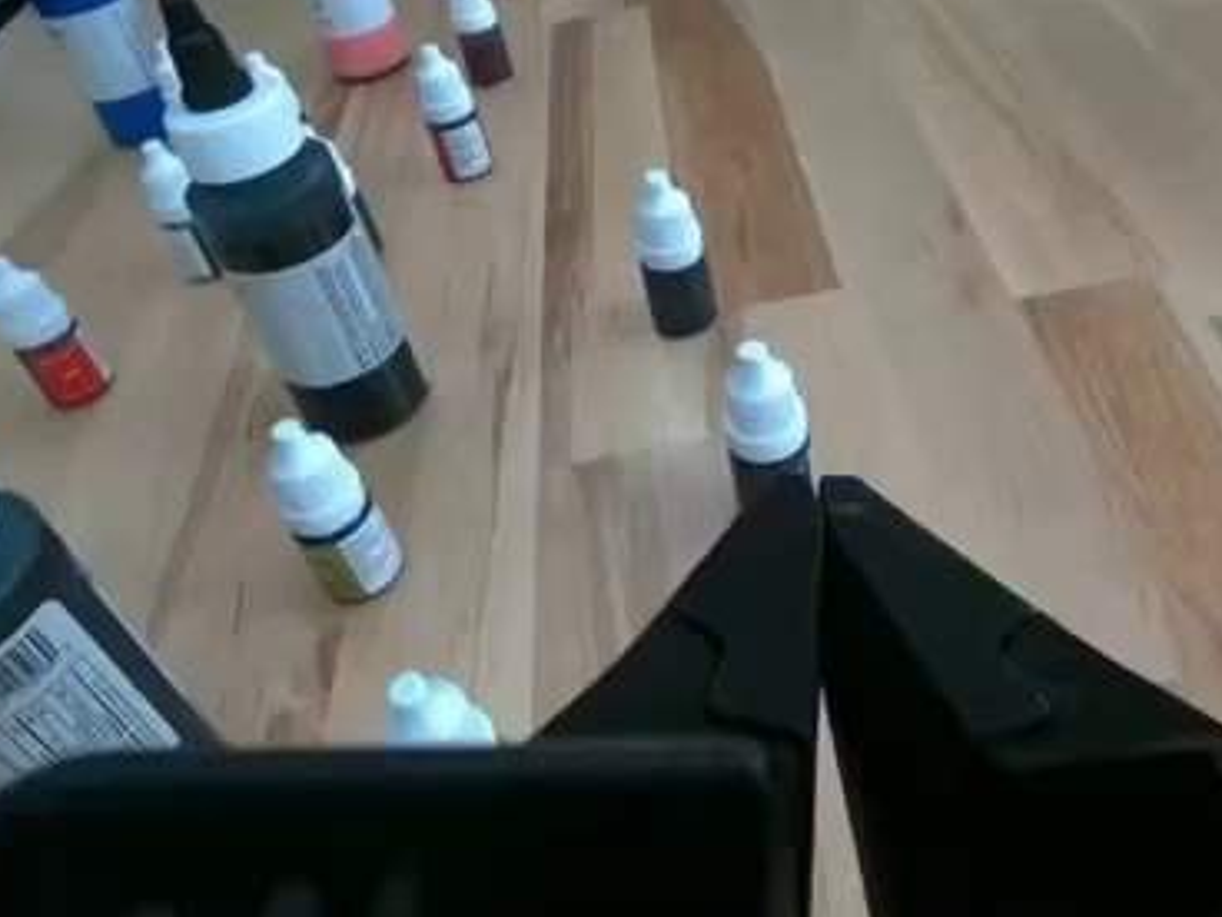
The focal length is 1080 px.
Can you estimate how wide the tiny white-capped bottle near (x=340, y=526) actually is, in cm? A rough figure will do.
2cm.
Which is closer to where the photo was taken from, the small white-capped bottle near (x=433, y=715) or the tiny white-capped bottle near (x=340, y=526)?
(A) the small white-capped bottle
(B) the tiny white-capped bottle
A
